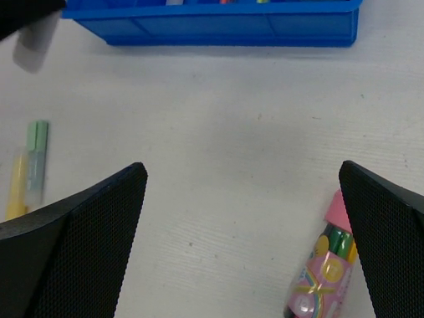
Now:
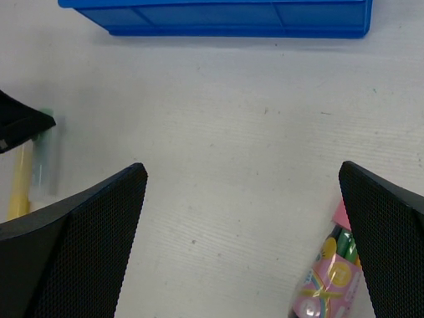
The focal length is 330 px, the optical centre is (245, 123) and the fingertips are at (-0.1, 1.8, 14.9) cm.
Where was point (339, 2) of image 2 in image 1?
[327, 13]
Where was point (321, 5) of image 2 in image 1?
[311, 16]
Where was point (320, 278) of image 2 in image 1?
[314, 275]
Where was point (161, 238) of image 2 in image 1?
[159, 242]
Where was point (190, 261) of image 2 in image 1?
[187, 263]
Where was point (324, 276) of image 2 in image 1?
[318, 273]
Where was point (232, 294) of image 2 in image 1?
[228, 295]
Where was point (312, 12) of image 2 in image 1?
[302, 23]
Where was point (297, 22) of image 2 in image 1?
[288, 32]
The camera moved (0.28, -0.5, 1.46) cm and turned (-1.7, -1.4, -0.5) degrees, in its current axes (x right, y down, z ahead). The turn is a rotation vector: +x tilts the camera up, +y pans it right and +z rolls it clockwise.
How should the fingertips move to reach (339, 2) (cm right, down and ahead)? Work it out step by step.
In image 1: (327, 13)
Lens distortion: small
With the camera's turn undone = (327, 13) rotated by (1.7, 1.4, 0.5) degrees = (338, 2)
Parallax in x = 338 - 339 = -1 px, too small to triangulate
Depth by eye ≈ 27.4 cm
Right of the camera = (x - centre x) * depth / focal length = (339 - 245) * 27.4 / 330 = 7.8 cm
Down from the camera = (y - centre y) * depth / focal length = (2 - 123) * 27.4 / 330 = -10.0 cm
From the fingertips = (right, down, depth) - fingertips = (7.8, -10.0, 27.4) - (-0.1, 1.8, 14.9) = (7.9, -11.8, 12.5) cm
Between the fingers? no
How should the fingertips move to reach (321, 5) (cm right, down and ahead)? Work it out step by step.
In image 1: (311, 16)
Lens distortion: small
With the camera's turn undone = (311, 16) rotated by (1.7, 1.4, 0.5) degrees = (321, 5)
Parallax in x = 321 - 321 = 0 px, too small to triangulate
Depth by eye ≈ 29.0 cm
Right of the camera = (x - centre x) * depth / focal length = (321 - 245) * 29.0 / 330 = 6.7 cm
Down from the camera = (y - centre y) * depth / focal length = (5 - 123) * 29.0 / 330 = -10.4 cm
From the fingertips = (right, down, depth) - fingertips = (6.7, -10.4, 29.0) - (-0.1, 1.8, 14.9) = (6.8, -12.2, 14.1) cm
Between the fingers? no
